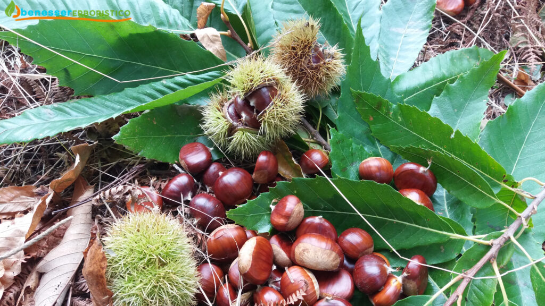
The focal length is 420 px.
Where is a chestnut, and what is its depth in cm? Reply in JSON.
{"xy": [317, 253], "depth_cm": 22.9}
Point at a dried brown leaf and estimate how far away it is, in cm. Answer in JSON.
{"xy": [212, 41], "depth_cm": 30.1}
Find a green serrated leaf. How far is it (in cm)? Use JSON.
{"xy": [371, 206], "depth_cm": 24.5}
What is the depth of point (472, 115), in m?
0.269
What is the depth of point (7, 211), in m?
0.269
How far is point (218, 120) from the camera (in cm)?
27.6
